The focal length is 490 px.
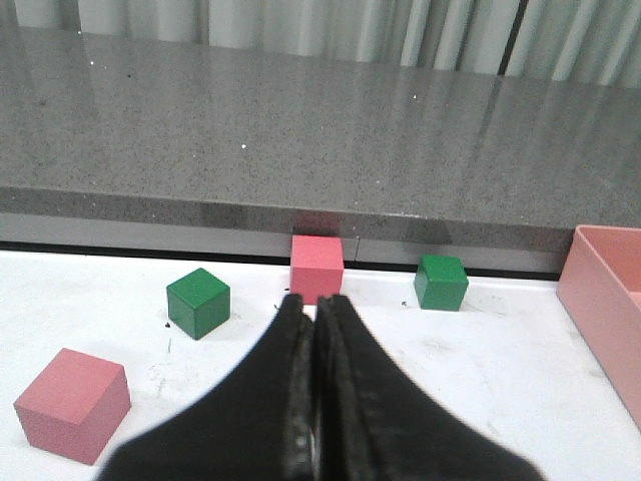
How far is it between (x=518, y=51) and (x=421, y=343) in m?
0.848

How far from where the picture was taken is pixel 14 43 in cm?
96.0

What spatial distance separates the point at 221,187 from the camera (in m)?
0.608

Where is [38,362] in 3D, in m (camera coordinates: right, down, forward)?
(-0.277, 0.141, 0.485)

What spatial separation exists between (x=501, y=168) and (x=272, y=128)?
351 millimetres

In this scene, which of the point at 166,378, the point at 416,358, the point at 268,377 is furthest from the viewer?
the point at 416,358

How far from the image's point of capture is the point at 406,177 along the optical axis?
0.680m

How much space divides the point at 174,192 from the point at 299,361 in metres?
0.531

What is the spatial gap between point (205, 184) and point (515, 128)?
1.859ft

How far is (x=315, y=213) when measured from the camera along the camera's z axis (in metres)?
0.594

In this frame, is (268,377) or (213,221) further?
(213,221)

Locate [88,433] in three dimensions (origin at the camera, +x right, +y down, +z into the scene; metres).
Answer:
(-0.184, 0.171, 0.393)

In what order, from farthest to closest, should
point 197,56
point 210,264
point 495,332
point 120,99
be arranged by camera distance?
1. point 197,56
2. point 120,99
3. point 210,264
4. point 495,332

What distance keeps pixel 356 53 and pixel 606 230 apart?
70.4 centimetres

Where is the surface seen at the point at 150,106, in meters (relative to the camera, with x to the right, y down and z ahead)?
(-0.271, -0.177, 0.784)

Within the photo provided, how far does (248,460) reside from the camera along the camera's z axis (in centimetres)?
5.6

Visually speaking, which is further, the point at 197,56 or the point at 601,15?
the point at 601,15

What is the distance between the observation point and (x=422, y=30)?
3.648 feet

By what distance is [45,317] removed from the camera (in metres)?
0.533

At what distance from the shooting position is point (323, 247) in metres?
0.586

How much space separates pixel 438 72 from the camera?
1105mm

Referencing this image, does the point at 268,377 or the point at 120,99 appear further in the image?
the point at 120,99

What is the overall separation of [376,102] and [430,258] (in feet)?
1.314
